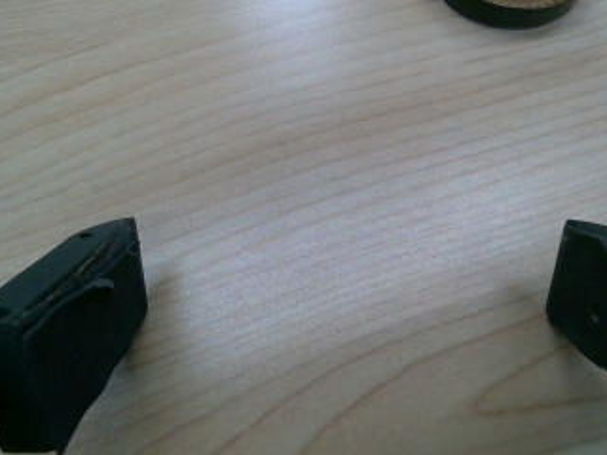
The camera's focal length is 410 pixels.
**Checking: how far is the surface at column 503, row 61 from my camera right now (meters)? Format: JSON**
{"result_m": 0.127}

**which of the surface at column 61, row 86 and the surface at column 355, row 226 does the camera see from farther away
Format: JSON**
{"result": "surface at column 61, row 86"}

**depth of the surface at column 575, row 385
Report lengths in meters. Format: JSON**
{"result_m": 0.089}

**What is the distance between the camera and the surface at column 590, row 59 (meters)? Format: JSON**
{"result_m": 0.127}

**If you stretched a string from the surface at column 355, row 226 straight to the surface at column 590, row 59, how long would it be (meters)? Format: JSON**
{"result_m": 0.094}

